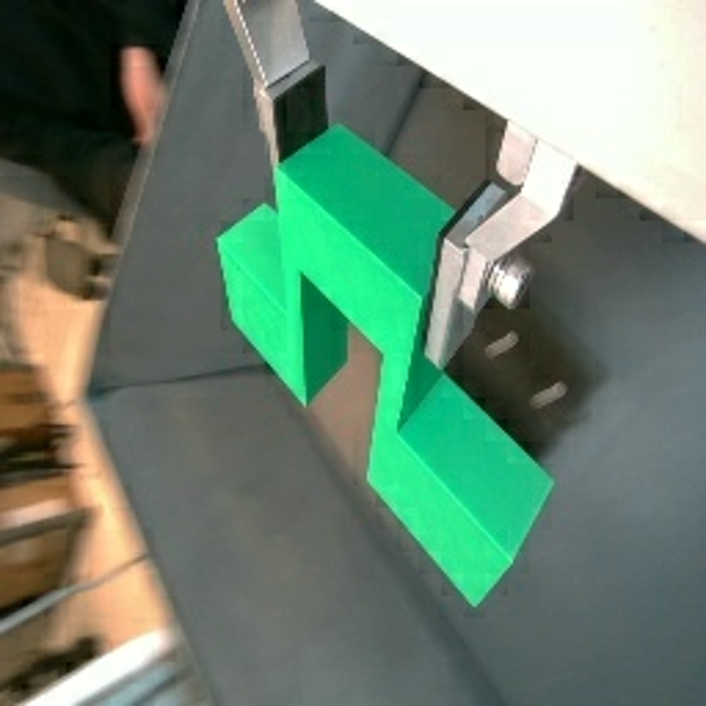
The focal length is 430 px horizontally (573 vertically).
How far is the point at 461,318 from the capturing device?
0.11 metres

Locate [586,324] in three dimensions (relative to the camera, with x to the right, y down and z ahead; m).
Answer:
(0.198, -0.017, 0.351)

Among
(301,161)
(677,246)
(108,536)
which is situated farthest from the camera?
(108,536)

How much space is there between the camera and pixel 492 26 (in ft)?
0.20

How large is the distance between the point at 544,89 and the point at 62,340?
1.50m

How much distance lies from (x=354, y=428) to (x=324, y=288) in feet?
1.14

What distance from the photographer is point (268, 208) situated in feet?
0.67

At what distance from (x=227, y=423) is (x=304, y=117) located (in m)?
0.41

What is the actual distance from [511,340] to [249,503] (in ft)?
0.97

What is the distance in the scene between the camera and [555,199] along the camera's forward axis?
0.08 metres

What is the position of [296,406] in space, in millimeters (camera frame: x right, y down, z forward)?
(-59, 49, 518)

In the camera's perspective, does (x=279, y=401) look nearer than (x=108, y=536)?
Yes

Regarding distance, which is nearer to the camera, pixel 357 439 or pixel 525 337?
pixel 525 337

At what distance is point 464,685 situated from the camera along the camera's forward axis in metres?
0.40

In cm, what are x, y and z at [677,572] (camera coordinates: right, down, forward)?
(24.8, 12.4, 31.9)

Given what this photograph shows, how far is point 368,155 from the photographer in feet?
0.45

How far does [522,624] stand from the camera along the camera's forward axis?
381 mm

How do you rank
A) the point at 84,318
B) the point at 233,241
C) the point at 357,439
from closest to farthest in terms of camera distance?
1. the point at 233,241
2. the point at 357,439
3. the point at 84,318

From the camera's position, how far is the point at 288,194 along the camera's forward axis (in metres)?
0.13

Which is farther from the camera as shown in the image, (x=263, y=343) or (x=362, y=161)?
(x=263, y=343)

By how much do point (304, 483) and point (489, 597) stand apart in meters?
0.20

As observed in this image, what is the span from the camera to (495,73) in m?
0.06

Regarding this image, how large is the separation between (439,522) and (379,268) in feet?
0.24
